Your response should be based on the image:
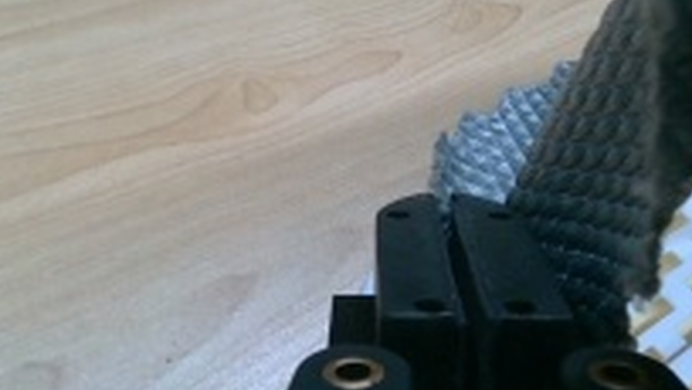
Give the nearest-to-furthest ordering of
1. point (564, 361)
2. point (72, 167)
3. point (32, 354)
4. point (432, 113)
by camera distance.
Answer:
1. point (564, 361)
2. point (32, 354)
3. point (72, 167)
4. point (432, 113)

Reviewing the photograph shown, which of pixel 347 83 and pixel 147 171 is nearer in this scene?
pixel 147 171

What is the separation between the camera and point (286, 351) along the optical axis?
17.9 cm

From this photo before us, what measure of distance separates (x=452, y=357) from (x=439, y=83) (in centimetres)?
18.9

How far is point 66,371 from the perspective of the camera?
0.544 ft

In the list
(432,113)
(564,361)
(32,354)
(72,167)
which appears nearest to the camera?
(564,361)

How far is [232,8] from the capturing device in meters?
0.261

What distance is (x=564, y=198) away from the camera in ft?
0.352

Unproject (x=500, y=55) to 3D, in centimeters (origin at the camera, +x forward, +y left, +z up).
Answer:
(27.5, -5.8, 5.2)

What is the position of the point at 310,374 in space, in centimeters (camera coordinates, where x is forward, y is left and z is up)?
(7.2, 0.3, -1.8)

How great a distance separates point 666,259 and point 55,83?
186mm

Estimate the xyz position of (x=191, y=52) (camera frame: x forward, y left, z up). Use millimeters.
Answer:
(242, 50, 46)

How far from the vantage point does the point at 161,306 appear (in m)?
0.181

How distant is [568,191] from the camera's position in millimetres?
106

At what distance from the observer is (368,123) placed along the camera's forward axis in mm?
237

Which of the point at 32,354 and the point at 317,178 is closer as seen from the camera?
the point at 32,354

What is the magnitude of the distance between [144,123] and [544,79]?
14.4 cm

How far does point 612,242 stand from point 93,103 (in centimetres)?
16.7

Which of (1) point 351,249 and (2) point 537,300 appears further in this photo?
(1) point 351,249

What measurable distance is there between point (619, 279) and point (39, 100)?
0.578 ft

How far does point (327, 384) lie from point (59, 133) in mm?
163

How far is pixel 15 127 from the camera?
20.7 cm

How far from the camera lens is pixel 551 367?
76 millimetres
